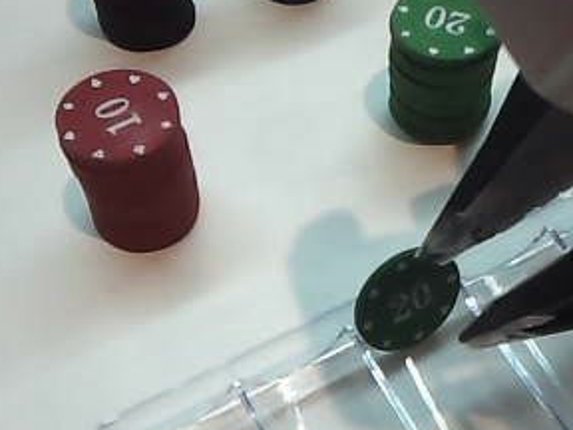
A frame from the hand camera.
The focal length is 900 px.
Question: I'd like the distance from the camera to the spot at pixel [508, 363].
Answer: 29.5 cm.

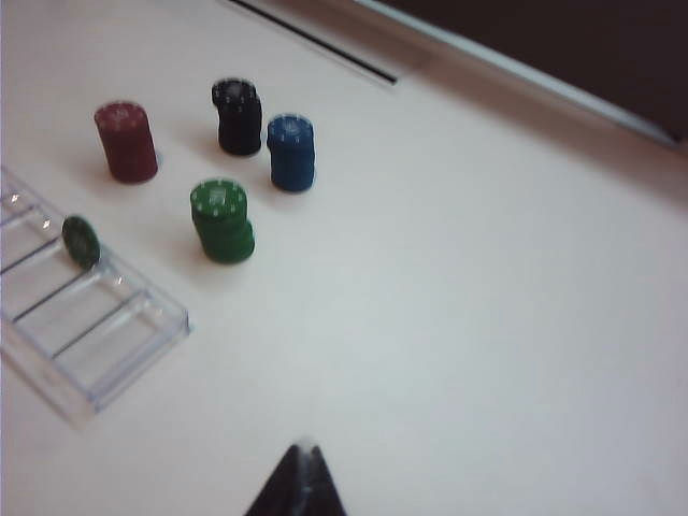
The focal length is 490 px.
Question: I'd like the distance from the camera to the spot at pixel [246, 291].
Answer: 36.5 cm.

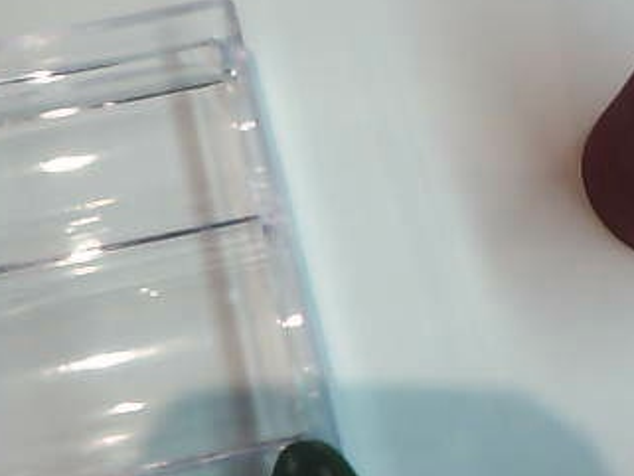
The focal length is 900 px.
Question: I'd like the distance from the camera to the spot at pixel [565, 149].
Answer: 18.8 cm.

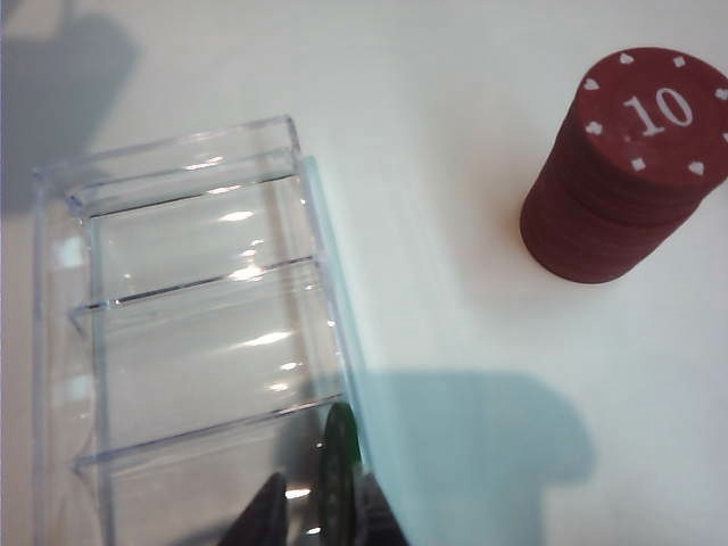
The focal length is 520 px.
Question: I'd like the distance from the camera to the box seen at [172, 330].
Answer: 15.4 cm.

